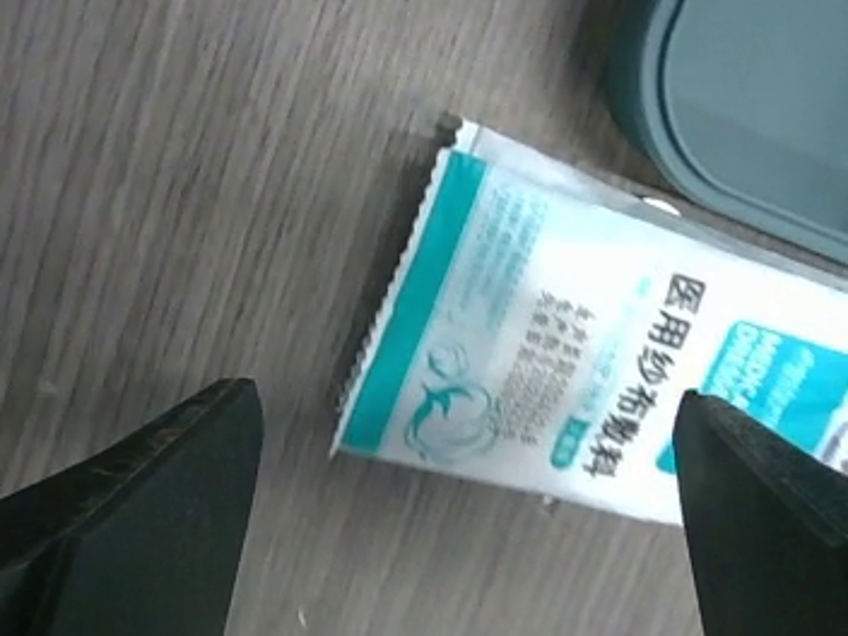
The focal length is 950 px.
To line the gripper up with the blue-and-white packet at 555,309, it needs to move 0.6 inches right.
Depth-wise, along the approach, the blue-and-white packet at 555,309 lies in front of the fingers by 1.0 inches.
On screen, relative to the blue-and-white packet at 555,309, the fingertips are lower.
